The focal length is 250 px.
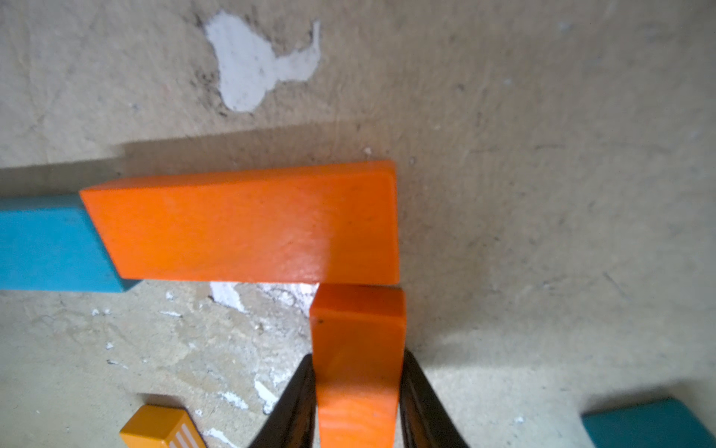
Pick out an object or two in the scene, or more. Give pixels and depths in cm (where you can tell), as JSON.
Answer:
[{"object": "blue block", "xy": [47, 249]}, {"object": "orange bar block", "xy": [248, 221], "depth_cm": 6.5}, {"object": "orange stem block", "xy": [358, 329], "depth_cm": 7.5}]

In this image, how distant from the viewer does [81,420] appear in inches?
6.28

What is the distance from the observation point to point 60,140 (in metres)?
0.082

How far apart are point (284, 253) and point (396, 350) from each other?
1.69 inches

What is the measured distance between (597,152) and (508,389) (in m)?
0.081

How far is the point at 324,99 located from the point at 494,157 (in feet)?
0.150

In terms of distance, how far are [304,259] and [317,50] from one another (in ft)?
0.160

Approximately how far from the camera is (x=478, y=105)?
0.198 feet

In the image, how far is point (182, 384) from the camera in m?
0.126

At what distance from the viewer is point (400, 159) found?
0.223 feet

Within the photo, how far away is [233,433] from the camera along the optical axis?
13.6 cm

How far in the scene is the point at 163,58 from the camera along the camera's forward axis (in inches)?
2.66

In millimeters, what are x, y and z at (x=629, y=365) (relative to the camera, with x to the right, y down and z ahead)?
(89, 43, 81)

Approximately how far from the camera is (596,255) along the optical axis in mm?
70

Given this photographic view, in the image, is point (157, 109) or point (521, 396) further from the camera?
point (521, 396)

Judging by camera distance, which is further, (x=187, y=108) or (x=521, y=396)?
(x=521, y=396)

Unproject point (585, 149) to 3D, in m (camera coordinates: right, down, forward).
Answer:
(0.055, -0.016, 0.060)
